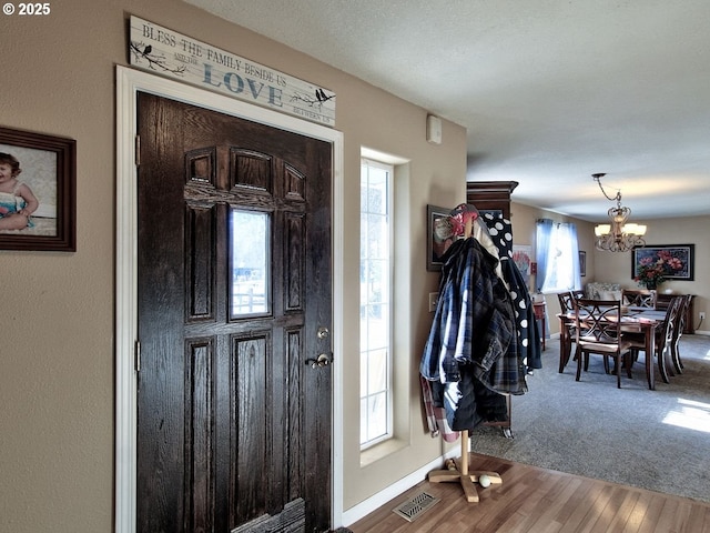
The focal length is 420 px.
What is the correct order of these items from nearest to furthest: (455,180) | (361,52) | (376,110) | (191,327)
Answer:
(191,327)
(361,52)
(376,110)
(455,180)

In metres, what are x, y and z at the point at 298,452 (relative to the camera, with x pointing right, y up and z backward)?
(-0.26, -0.88, -1.99)

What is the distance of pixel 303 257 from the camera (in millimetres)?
2016

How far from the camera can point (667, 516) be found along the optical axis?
229 cm

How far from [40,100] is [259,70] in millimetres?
840

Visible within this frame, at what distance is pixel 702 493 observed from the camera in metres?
2.55

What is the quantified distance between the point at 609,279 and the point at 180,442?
1023cm

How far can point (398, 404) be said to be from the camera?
8.86ft

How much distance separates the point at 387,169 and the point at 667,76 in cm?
155

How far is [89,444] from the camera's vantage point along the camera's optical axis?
54.7 inches

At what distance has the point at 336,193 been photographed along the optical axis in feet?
7.07

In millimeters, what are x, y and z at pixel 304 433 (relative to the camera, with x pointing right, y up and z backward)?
(-242, -799, -2020)

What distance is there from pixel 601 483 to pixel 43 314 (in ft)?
10.2

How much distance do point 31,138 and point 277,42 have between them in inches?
42.7

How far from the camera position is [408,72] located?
221cm

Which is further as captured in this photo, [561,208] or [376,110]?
[561,208]

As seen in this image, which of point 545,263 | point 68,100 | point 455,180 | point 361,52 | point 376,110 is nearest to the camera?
point 68,100

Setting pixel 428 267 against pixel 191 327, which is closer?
pixel 191 327

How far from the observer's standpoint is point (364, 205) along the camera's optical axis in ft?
8.37

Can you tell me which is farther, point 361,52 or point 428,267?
point 428,267

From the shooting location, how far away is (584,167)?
428 cm

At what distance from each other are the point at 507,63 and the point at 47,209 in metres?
2.06

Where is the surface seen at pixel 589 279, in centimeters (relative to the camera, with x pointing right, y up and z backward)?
(530, -29, -953)
